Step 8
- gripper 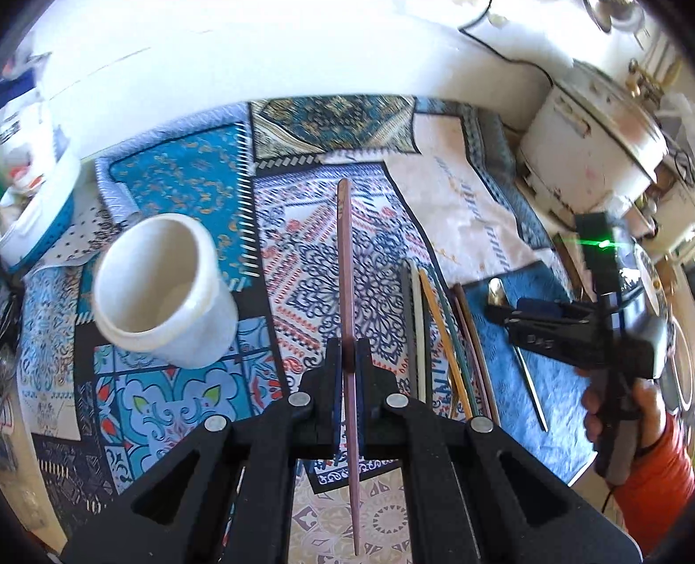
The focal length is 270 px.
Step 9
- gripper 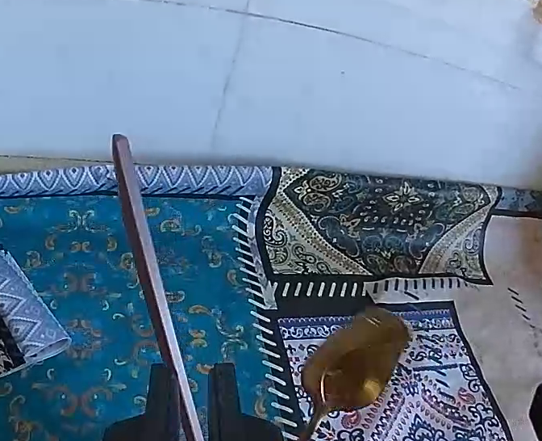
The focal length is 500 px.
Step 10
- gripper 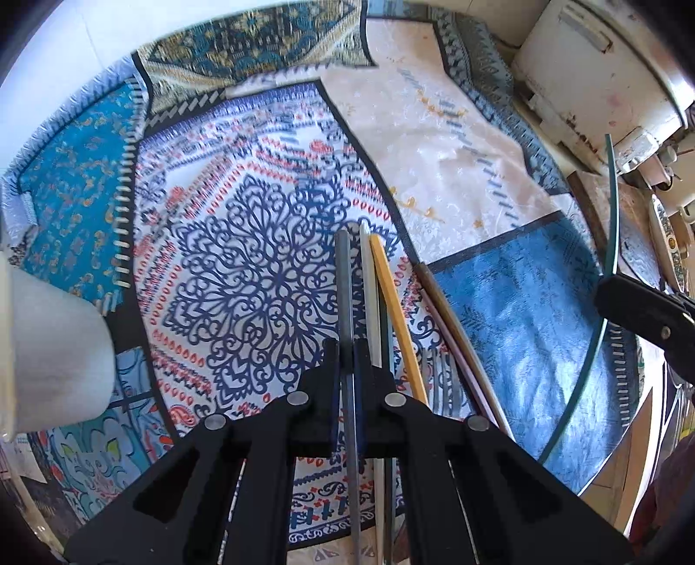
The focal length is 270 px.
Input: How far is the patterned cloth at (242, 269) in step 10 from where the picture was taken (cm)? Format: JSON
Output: {"value_cm": 14.1}
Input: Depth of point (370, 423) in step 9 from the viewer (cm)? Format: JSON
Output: {"value_cm": 30.4}
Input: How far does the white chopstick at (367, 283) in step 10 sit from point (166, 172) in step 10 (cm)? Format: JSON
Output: {"value_cm": 16.5}
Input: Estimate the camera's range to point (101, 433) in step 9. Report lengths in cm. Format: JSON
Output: {"value_cm": 24.8}
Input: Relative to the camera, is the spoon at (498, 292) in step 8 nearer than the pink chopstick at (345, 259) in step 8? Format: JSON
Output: {"value": false}
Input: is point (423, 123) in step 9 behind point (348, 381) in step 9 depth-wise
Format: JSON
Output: {"value": true}
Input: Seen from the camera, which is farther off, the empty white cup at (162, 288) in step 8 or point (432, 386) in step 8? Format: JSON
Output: {"value": "point (432, 386) in step 8"}
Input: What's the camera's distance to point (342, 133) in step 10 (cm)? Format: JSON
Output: {"value_cm": 17.6}
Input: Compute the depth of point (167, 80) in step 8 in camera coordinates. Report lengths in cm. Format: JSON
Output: {"value_cm": 21.0}
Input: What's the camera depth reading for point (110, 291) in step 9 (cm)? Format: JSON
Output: {"value_cm": 31.9}
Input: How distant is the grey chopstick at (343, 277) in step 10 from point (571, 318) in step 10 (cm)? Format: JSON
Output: {"value_cm": 19.7}
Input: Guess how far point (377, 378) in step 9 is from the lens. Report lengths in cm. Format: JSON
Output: {"value_cm": 16.6}
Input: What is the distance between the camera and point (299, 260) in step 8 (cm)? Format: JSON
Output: {"value_cm": 25.2}
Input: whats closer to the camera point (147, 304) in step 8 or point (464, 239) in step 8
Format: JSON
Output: {"value": "point (147, 304) in step 8"}
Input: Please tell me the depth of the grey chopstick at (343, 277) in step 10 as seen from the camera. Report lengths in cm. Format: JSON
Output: {"value_cm": 13.9}
